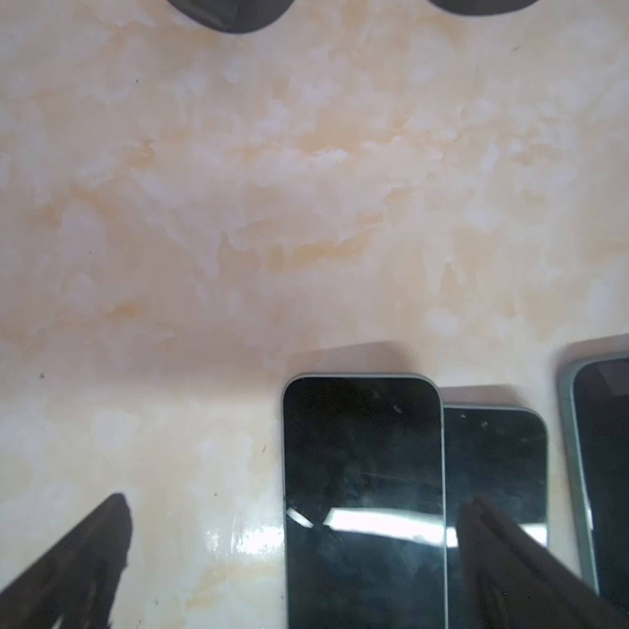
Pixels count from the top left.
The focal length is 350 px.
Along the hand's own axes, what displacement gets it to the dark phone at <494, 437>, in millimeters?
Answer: Right 94 millimetres, then down 33 millimetres, then forward 59 millimetres.
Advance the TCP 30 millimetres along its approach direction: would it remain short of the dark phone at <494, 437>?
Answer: Yes.
